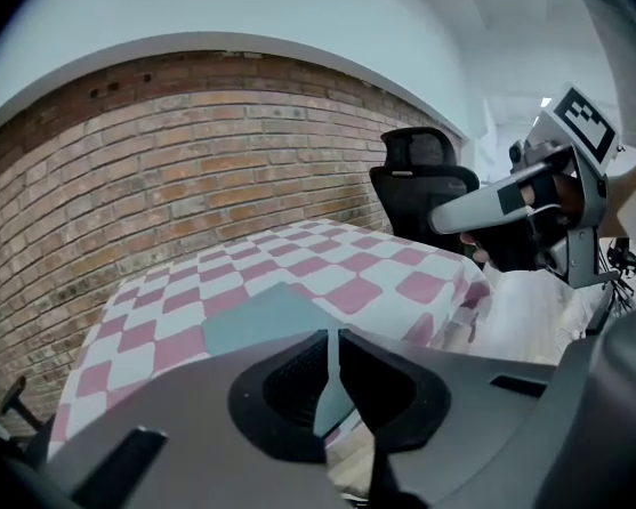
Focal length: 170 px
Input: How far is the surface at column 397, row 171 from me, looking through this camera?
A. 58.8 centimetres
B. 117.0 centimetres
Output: A
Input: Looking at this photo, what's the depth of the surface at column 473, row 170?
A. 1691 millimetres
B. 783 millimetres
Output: A
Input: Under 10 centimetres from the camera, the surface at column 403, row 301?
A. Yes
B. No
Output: B
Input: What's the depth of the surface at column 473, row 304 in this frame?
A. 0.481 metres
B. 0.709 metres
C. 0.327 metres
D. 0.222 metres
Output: C
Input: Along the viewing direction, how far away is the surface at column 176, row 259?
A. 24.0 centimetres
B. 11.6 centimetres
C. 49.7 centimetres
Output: C
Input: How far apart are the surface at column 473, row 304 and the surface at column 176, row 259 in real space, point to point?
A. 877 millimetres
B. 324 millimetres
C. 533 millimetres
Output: A
